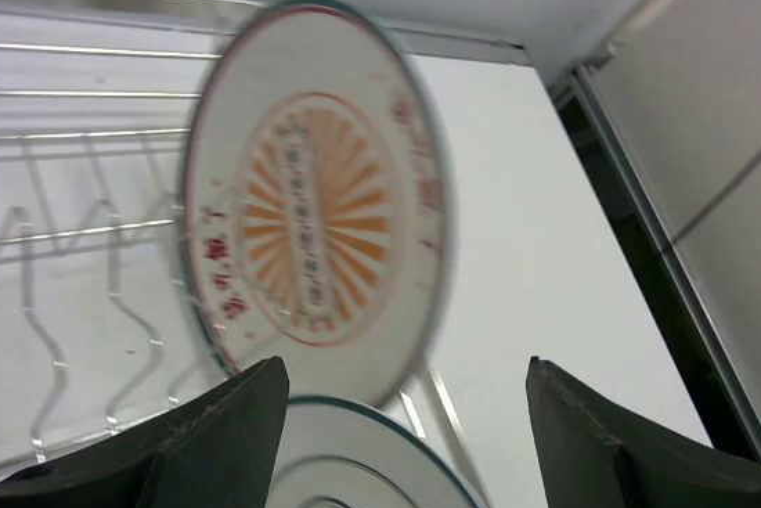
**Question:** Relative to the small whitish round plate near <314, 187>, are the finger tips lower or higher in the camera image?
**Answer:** lower

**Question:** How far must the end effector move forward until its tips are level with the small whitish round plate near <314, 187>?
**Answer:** 13.5 cm

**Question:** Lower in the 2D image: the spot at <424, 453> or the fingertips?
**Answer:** the spot at <424, 453>

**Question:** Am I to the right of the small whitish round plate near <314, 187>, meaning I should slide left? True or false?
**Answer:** true

